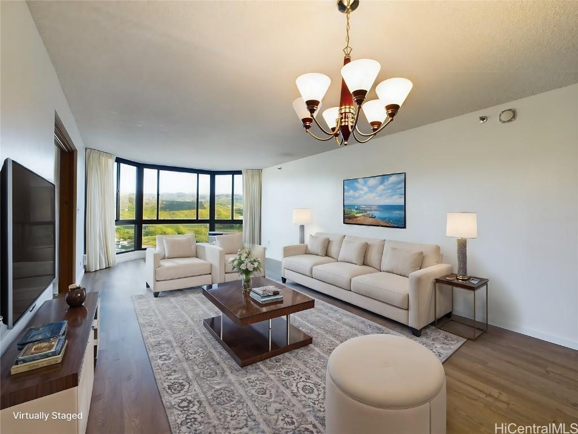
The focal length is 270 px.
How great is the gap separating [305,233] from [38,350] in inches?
196

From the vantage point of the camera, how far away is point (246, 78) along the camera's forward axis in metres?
2.51

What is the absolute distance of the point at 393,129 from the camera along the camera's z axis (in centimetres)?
395

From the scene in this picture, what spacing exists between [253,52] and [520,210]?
10.2ft

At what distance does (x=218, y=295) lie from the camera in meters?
2.83

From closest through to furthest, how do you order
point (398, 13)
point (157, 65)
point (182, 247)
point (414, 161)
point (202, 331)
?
point (398, 13), point (157, 65), point (202, 331), point (414, 161), point (182, 247)

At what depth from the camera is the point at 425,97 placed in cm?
288

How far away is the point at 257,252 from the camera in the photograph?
473cm

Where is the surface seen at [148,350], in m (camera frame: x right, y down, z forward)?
(-1.30, 1.23, 2.52)

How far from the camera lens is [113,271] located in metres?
5.48

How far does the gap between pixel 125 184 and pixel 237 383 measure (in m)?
6.31

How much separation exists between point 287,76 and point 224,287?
2.28 meters

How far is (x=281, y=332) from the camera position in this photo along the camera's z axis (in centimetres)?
279

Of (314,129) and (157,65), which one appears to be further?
(314,129)

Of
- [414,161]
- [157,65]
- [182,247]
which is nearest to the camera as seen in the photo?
[157,65]

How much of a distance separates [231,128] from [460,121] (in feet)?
9.97

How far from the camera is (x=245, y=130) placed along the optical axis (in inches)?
161

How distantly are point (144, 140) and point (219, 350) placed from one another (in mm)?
3869

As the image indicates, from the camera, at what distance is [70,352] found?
1444mm

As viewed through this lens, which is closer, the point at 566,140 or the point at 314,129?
the point at 566,140

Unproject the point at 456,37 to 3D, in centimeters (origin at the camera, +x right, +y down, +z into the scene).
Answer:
(117, -125, 190)

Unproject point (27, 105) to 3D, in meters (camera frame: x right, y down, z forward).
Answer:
(-1.67, -0.71, 1.75)

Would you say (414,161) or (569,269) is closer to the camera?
(569,269)
